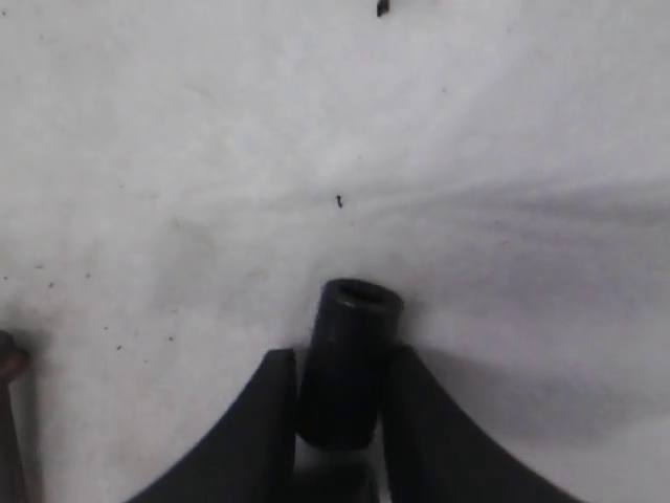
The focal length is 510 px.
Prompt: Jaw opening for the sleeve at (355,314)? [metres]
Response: Roughly 0.016 m

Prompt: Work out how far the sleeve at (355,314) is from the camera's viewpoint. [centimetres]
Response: Roughly 10.4 cm

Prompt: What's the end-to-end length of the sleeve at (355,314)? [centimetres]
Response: Roughly 3.6 cm

